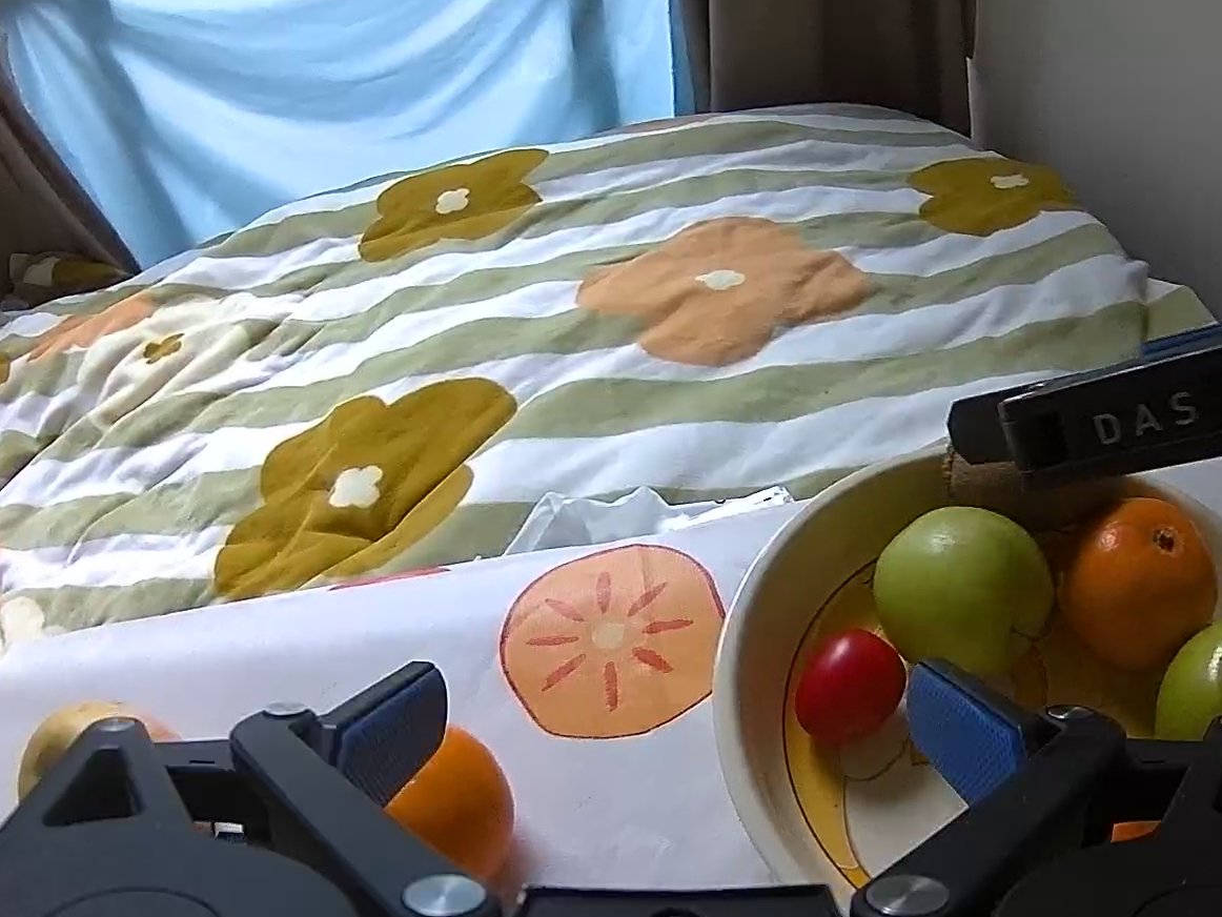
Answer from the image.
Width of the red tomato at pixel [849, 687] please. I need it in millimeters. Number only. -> 36
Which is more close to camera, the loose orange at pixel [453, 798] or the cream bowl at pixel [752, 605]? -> loose orange
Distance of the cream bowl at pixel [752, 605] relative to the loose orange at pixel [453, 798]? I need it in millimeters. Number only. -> 104
